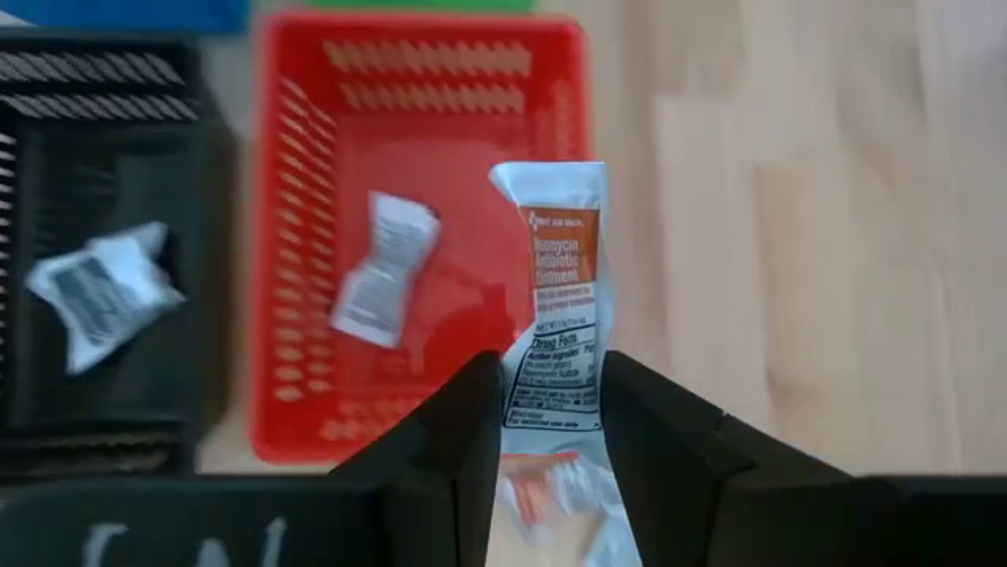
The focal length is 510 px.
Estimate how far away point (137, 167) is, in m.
0.219
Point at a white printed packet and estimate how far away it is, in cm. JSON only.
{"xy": [557, 191], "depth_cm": 9.9}
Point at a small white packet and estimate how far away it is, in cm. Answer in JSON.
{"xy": [368, 314], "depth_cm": 21.2}
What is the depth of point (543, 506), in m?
0.217
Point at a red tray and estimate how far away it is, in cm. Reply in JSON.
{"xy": [414, 96], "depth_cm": 21.7}
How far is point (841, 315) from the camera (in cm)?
24.5
